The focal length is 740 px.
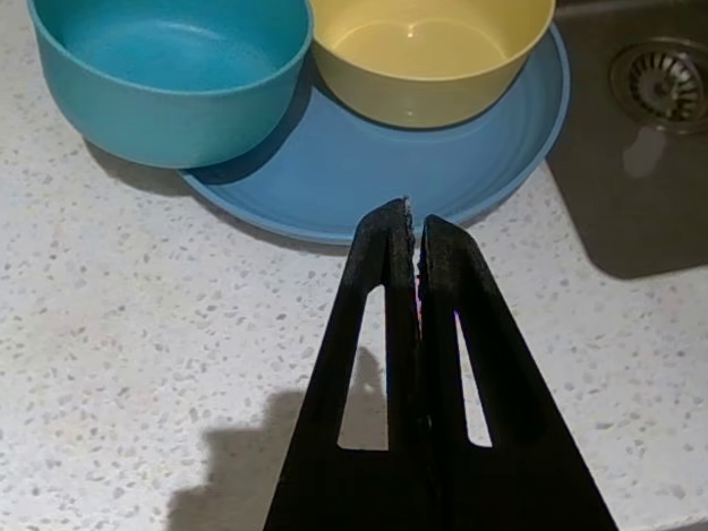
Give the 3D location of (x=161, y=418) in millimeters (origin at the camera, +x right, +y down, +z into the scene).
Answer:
(-77, 61, 294)

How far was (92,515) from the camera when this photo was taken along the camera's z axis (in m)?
0.273

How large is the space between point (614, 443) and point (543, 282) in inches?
2.93

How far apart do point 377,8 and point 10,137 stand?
7.94 inches

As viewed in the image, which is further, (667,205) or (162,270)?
(667,205)

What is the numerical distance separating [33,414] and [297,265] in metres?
0.125

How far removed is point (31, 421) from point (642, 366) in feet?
0.816

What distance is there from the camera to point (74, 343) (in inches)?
12.26

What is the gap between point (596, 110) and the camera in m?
0.680

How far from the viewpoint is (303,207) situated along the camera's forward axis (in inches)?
13.28

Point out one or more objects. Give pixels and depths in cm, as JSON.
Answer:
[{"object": "bowls", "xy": [170, 43], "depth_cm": 35.6}, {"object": "plate", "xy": [391, 165], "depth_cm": 35.1}]

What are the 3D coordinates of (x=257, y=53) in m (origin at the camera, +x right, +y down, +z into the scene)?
(-0.046, -0.102, 0.353)

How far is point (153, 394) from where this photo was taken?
299 mm

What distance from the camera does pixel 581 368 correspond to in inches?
12.00

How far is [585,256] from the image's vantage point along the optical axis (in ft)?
1.093

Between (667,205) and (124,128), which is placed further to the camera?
(667,205)

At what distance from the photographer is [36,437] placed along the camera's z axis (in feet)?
0.944
